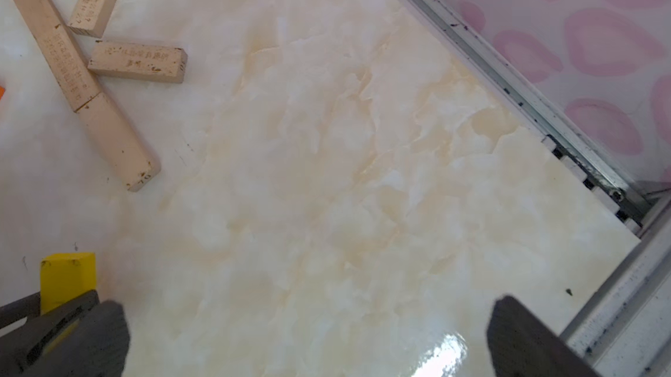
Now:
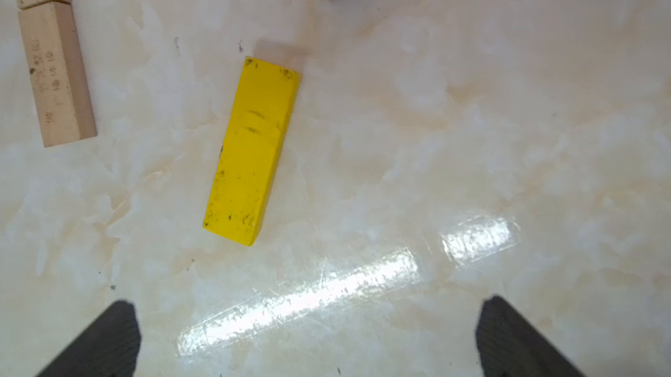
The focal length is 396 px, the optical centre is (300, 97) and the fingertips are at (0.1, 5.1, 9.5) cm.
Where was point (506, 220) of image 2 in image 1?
[290, 307]
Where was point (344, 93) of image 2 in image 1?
[157, 255]
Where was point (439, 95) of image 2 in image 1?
[222, 232]
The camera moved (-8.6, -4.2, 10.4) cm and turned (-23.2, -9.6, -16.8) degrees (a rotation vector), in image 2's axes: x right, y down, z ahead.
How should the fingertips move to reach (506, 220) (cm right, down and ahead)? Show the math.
Same point in image 1: (290, 307)
Lens distortion: small
With the camera's turn undone = (290, 307) rotated by (23.2, 9.6, 16.8) degrees = (322, 130)
Parallax in x = 322 - 506 = -184 px
Pixels from centre = 322 - 300 = 22 px
Depth = (focal length * move right - pixels from centre * move ahead) / parallax = (396 * (-8.6) - 22 * 10.4) / (-184) = (-3405.6 - 228.8) / (-184) = -3634.4 / (-184) = 19.8 cm
Right of the camera: about 10.3 cm
Down from the camera: about 5.8 cm
Offset = (right, down, depth) - fingertips = (10.3, 5.8, 19.8) - (0.1, 5.1, 9.5) = (10.2, 0.7, 10.3) cm
Would closing now pinch that exact spot? no
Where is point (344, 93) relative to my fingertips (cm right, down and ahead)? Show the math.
Same point in image 1: (157, 255)
Lens distortion: small
With the camera's turn undone = (157, 255) rotated by (23.2, 9.6, 16.8) degrees = (221, 52)
Parallax in x = 221 - 344 = -123 px
Pixels from centre = 221 - 300 = -79 px
Depth = (focal length * move right - pixels from centre * move ahead) / parallax = (396 * (-8.6) - (-79) * 10.4) / (-123) = (-3405.6 - (-821.6)) / (-123) = -2584 / (-123) = 21.0 cm
Right of the camera = (x - centre x) * depth / focal length = (344 - 300) * 21.0 / 396 = 2.3 cm
Down from the camera = (y - centre y) * depth / focal length = (93 - 97) * 21.0 / 396 = -0.2 cm
Offset = (right, down, depth) - fingertips = (2.3, -0.2, 21.0) - (0.1, 5.1, 9.5) = (2.2, -5.3, 11.5) cm
Would closing now pinch that exact spot? no
